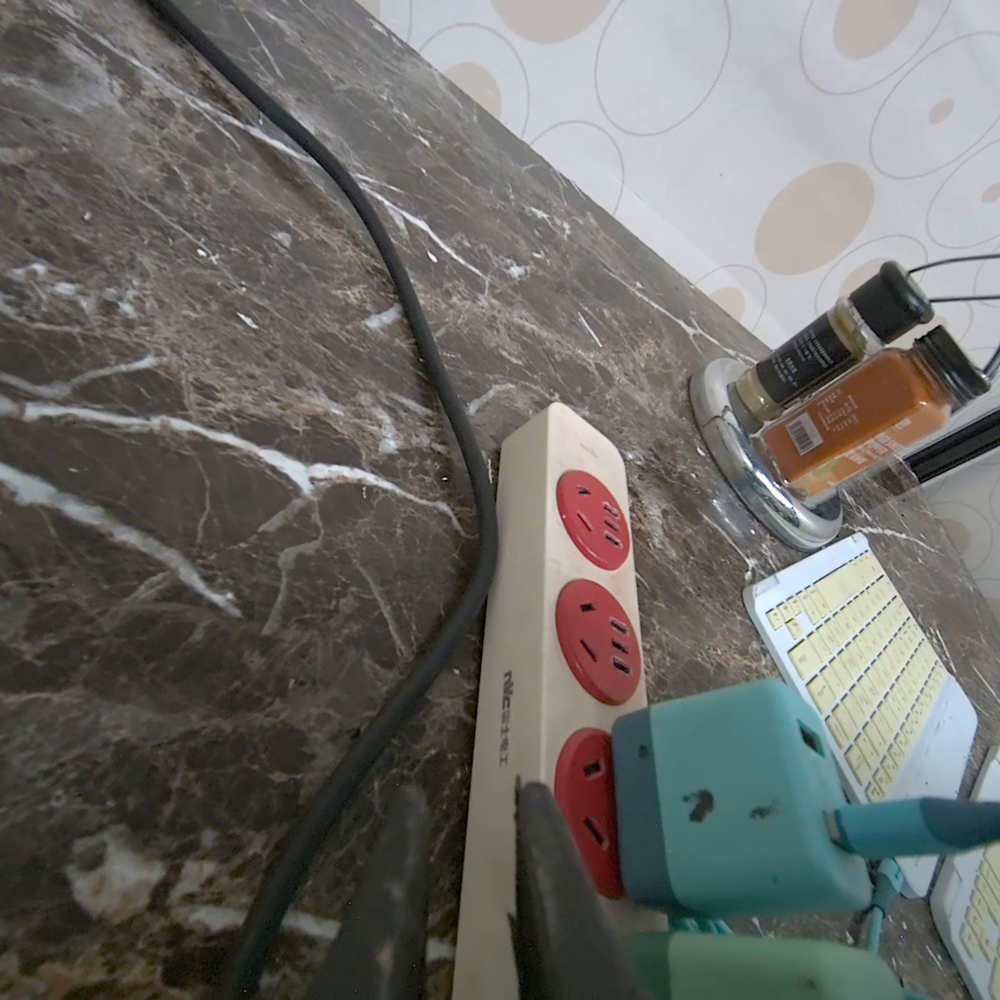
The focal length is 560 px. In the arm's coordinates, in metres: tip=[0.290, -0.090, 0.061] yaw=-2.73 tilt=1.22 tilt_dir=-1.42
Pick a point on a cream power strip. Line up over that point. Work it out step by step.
Cream power strip: at (561, 661)
Spot straight below the gripper: (333, 856)
Offset right in the picture ≈ 0.047 m
Offset up in the picture ≈ 0.044 m
Picture right, in the arm's axes = (cos(yaw), sin(yaw)) = (cos(-2.73), sin(-2.73)) = (-0.916, -0.400)
Picture up, in the arm's axes = (-sin(yaw), cos(yaw)) = (0.400, -0.916)
Move = offset right × picture right + offset up × picture up = 0.047 × (-0.916, -0.400) + 0.044 × (0.400, -0.916) = (-0.025, -0.059) m
New position = tip + move = (0.290, -0.090) + (-0.025, -0.059) = (0.265, -0.149) m
Distance to move = √((-0.025)² + (-0.059)²) = 0.064 m
Already lined up (within 0.02 m)? 0.064 ≥ 0.02, so no
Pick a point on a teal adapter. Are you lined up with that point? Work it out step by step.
Teal adapter: at (727, 786)
Spot straight below the gripper: (333, 856)
Offset right in the picture ≈ 0.061 m
Offset up in the picture ≈ 0.010 m
Picture right, in the arm's axes = (cos(yaw), sin(yaw)) = (cos(-2.73), sin(-2.73)) = (-0.916, -0.400)
Picture up, in the arm's axes = (-sin(yaw), cos(yaw)) = (0.400, -0.916)
Move = offset right × picture right + offset up × picture up = 0.061 × (-0.916, -0.400) + 0.010 × (0.400, -0.916) = (-0.052, -0.034) m
New position = tip + move = (0.290, -0.090) + (-0.052, -0.034) = (0.238, -0.124) m
Distance to move = √((-0.052)² + (-0.034)²) = 0.062 m
Lined up (within 0.02 m)? 0.062 ≥ 0.02, so no
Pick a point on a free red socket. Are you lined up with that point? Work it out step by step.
Free red socket: at (588, 508)
Spot straight below the gripper: (333, 856)
Offset right in the picture ≈ 0.066 m
Offset up in the picture ≈ 0.102 m
Picture right, in the arm's axes = (cos(yaw), sin(yaw)) = (cos(-2.73), sin(-2.73)) = (-0.916, -0.400)
Picture up, in the arm's axes = (-sin(yaw), cos(yaw)) = (0.400, -0.916)
Move = offset right × picture right + offset up × picture up = 0.066 × (-0.916, -0.400) + 0.102 × (0.400, -0.916) = (-0.020, -0.120) m
New position = tip + move = (0.290, -0.090) + (-0.020, -0.120) = (0.270, -0.210) m
Distance to move = √((-0.020)² + (-0.120)²) = 0.122 m
Lined up (within 0.02 m)? 0.122 ≥ 0.02, so no
